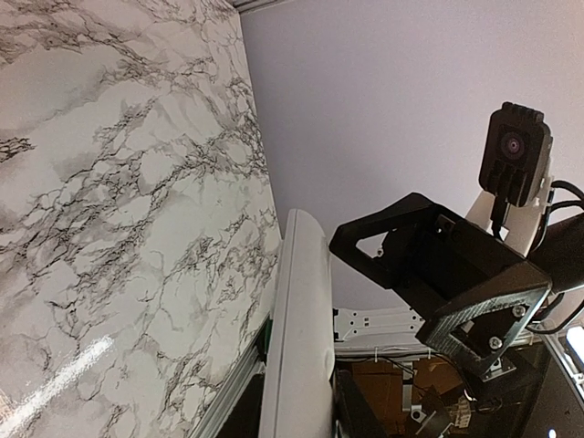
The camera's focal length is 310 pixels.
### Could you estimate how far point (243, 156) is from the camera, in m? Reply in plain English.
The camera is separated from point (243, 156) by 0.607 m.

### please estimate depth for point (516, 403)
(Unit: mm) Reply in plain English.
Point (516, 403) has a depth from the camera of 2629 mm.

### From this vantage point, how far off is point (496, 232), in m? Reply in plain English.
The distance from the camera to point (496, 232) is 0.167 m.

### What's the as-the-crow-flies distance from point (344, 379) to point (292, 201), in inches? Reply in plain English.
From point (344, 379) to point (292, 201) it is 27.5 in.

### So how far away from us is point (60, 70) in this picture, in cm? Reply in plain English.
Seen from the camera, point (60, 70) lies at a depth of 21.2 cm.

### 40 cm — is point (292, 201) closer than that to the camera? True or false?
False.

